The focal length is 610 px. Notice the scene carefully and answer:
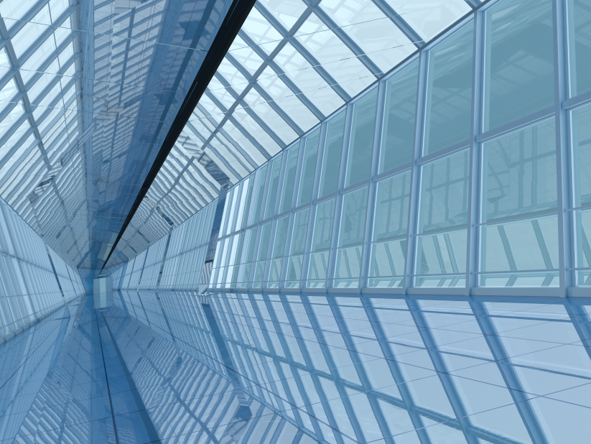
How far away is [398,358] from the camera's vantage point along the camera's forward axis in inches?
201

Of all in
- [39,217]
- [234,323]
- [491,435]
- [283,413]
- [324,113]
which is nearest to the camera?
[491,435]

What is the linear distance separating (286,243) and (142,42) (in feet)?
38.9

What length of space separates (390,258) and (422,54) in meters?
23.7

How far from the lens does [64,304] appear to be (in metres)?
23.2

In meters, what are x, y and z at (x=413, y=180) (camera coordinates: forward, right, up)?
(11.42, 2.19, 0.75)

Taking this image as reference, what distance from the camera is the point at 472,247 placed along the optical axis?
9.35 metres

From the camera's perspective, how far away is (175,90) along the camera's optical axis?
949 centimetres

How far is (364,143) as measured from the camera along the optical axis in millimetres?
37280

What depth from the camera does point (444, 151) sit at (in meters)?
10.5

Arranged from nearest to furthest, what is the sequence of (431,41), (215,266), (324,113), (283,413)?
1. (283,413)
2. (431,41)
3. (324,113)
4. (215,266)

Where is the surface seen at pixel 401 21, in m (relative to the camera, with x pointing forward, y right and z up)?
(9.13, 1.67, 3.07)

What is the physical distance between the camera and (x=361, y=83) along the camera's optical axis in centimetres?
1347

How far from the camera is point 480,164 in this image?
9481 millimetres

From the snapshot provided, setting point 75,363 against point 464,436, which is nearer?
point 464,436

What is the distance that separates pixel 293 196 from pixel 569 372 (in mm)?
15493

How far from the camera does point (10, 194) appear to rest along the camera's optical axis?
2241 centimetres

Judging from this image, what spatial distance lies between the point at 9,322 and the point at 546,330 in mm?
14656

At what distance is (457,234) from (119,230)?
2000 centimetres

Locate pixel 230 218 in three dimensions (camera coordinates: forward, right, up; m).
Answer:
(25.13, -2.59, 0.19)

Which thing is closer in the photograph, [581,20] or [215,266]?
[215,266]

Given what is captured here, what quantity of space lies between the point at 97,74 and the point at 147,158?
6.04m

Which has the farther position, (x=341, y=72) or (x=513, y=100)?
(x=513, y=100)
